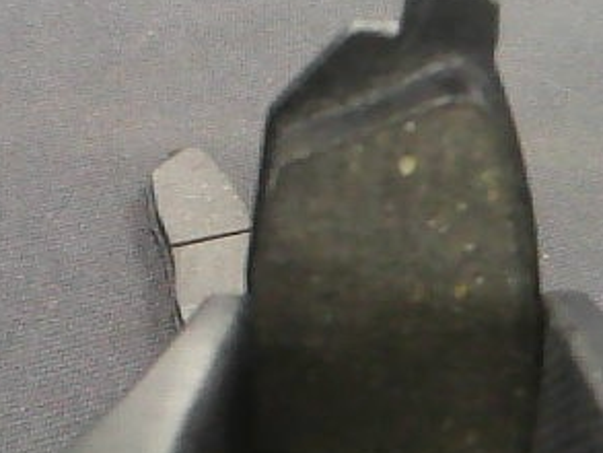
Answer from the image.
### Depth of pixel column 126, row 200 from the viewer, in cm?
42.3 cm

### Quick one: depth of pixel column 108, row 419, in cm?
10.0 cm

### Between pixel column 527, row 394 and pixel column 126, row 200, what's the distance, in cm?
32.1 cm

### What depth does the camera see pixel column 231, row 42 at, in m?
0.490 m

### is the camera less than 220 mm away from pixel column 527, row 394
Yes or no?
yes

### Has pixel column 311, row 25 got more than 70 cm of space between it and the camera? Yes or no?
no

